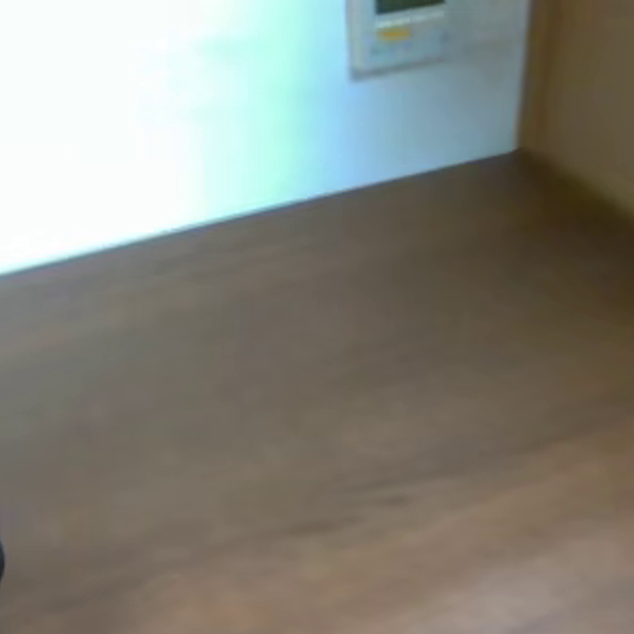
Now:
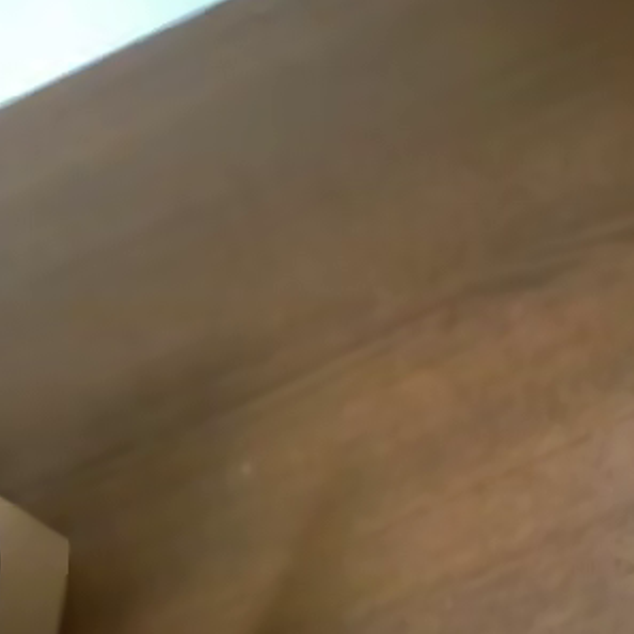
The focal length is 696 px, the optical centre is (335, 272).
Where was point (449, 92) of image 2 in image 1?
[294, 364]
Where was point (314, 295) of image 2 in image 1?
[166, 517]
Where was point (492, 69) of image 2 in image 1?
[327, 351]
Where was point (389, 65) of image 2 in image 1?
[255, 331]
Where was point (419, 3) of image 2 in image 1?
[286, 282]
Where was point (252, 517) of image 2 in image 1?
out of view
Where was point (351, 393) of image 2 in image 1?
[181, 601]
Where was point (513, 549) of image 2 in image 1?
out of view
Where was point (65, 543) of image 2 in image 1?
out of view
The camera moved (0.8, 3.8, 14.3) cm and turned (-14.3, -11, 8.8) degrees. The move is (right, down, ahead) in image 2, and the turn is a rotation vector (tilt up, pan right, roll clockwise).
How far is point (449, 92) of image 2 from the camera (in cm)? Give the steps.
Same point in image 1: (294, 364)
Lens distortion: small
Without the rotation = (294, 364) rotated by (14.3, 11, -8.8) degrees = (430, 184)
Disparity in y = 184 - 92 = 92 px
Pixels from centre = 184 - 272 = -88 px
Depth = (focal length × move down - pixels from centre × move ahead) / disparity = (696 × 3.8 - (-88) × 14.3) / 92 = (2644.8 - (-1258.4)) / 92 = 3903.2 / 92 = 42.4 cm
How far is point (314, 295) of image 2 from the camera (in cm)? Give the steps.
Same point in image 1: (166, 517)
Lens distortion: small
Without the rotation = (166, 517) rotated by (14.3, 11, -8.8) degrees = (332, 342)
Disparity in y = 342 - 295 = 47 px
Pixels from centre = 342 - 272 = 70 px
Depth = (focal length × move down - pixels from centre × move ahead) / disparity = (696 × 3.8 - 70 × 14.3) / 47 = (2644.8 - 1001) / 47 = 1643.8 / 47 = 35.0 cm
